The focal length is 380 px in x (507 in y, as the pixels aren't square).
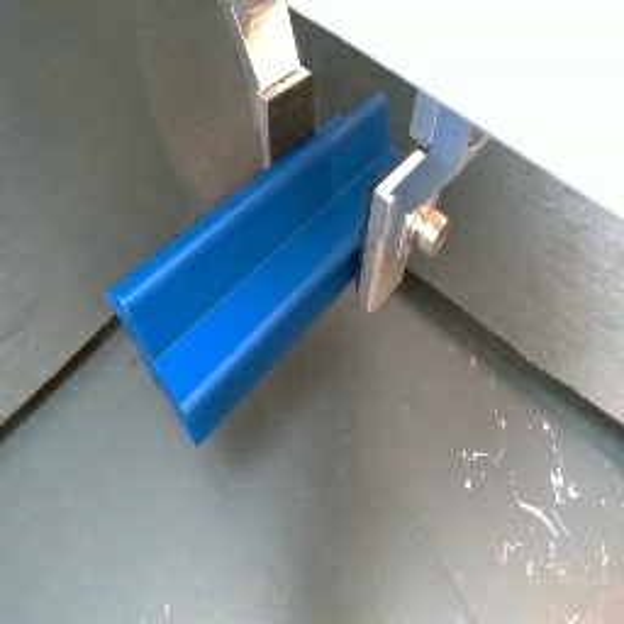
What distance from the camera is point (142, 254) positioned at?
0.178 metres

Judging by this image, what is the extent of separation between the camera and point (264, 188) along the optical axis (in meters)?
0.137

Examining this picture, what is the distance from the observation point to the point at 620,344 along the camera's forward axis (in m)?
0.145

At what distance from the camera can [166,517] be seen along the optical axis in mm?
141

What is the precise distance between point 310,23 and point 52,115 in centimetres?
13.1

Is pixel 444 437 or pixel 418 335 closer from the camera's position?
pixel 444 437

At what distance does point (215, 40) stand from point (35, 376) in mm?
147

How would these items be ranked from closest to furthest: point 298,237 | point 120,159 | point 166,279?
point 166,279 → point 298,237 → point 120,159

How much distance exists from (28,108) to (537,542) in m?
0.231

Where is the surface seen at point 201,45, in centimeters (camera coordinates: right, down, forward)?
(-5.2, -10.3, 19.2)

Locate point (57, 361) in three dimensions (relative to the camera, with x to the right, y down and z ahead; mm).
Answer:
(-104, 15, 159)

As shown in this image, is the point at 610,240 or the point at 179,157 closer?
the point at 610,240

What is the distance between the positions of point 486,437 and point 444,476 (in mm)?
23

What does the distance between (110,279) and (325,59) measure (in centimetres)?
13.6

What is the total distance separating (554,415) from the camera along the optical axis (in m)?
0.159

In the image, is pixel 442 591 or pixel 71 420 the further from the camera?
pixel 71 420

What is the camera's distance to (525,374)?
0.551 ft

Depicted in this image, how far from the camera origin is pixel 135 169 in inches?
6.89

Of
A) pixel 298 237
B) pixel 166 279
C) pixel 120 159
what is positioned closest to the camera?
pixel 166 279

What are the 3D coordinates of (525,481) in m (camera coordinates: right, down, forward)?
(0.086, 0.049, 0.147)

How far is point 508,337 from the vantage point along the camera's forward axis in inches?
6.41

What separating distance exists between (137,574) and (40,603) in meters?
0.032

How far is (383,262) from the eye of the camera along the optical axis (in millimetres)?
128
